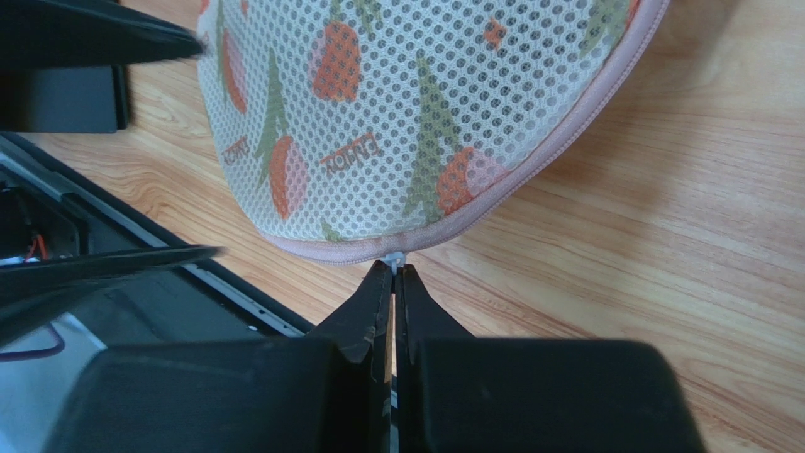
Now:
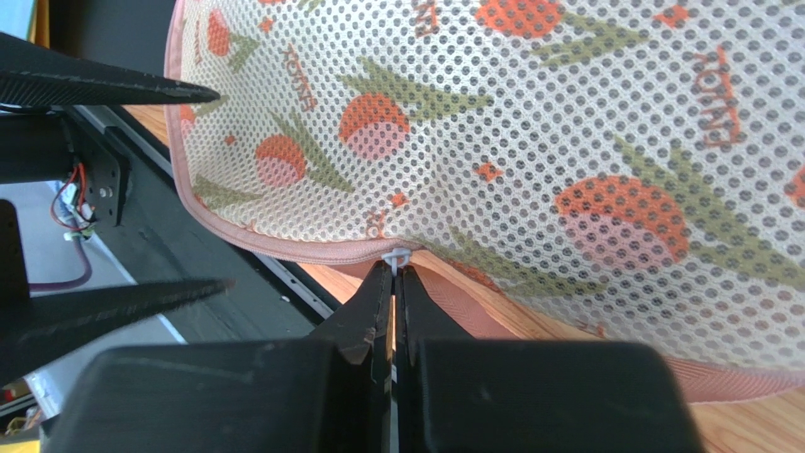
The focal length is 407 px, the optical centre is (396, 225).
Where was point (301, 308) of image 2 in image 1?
[271, 335]
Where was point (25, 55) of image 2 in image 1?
moved
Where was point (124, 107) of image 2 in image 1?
[78, 171]
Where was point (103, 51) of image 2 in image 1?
[51, 119]
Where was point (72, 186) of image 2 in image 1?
[32, 260]
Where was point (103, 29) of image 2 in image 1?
[49, 98]
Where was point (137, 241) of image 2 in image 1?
[104, 304]
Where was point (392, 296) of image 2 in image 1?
on the gripper
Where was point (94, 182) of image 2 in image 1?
[54, 250]
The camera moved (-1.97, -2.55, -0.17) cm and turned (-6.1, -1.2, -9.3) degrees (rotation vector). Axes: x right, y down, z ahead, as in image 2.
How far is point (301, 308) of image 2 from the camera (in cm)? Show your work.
Match in image 1: (271, 335)
Lens distortion: small
Without the rotation = (271, 335) rotated by (6.1, 1.2, 9.3) degrees = (270, 269)
Parallax in y = 269 − 308 = -39 px
Pixels from centre = 269 − 225 = 44 px
Depth = (focal length × move down − pixels from centre × move ahead) ÷ parallax = (407 × (-2.55) − 44 × (-0.17)) ÷ (-39) = (-1037.85 − (-7.48)) ÷ (-39) = -1030.37 ÷ (-39) = 26.4 cm
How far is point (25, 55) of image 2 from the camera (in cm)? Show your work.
Match in image 1: it moved, so can't triangulate
Estimated depth ≈ 11.3 cm
